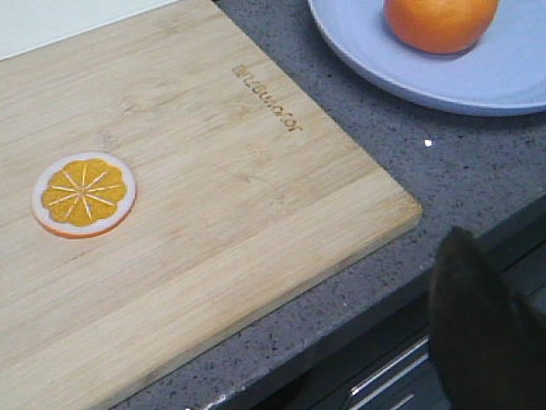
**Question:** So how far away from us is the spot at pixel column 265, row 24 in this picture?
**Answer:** 46.7 cm

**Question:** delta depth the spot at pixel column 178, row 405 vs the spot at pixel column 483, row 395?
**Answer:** 20.1 cm

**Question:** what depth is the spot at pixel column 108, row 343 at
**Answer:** 29.5 cm

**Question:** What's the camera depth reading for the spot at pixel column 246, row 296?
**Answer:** 31.7 cm

